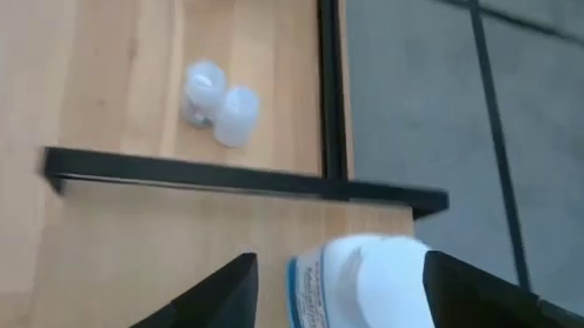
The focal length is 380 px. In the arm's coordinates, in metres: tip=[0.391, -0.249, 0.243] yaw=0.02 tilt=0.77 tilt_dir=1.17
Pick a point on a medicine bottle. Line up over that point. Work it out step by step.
Medicine bottle: pixel (358, 308)
Where the gripper would land: (213, 317)
Offset right in the picture ≈ 0.016 m
Offset up in the picture ≈ -0.008 m (measured in the arm's xy plane; from this camera angle, the point appears above the landing spot)
Picture right, in the arm's axes = (cos(yaw), sin(yaw)) = (cos(0.02), sin(0.02)) = (1.000, 0.020)
Picture up, in the arm's axes = (-sin(yaw), cos(yaw)) = (-0.020, 1.000)
Move = offset right × picture right + offset up × picture up = 0.016 × (1.000, 0.020) + (-0.008) × (-0.020, 1.000) = (0.016, -0.008) m
Goal = tip + move = (0.391, -0.249) + (0.016, -0.008) = (0.407, -0.257) m
Distance to move = √(0.016² + (-0.008)²) = 0.018 m
Lined up before the move (within 0.02 m)? 0.018 < 0.02, so yes
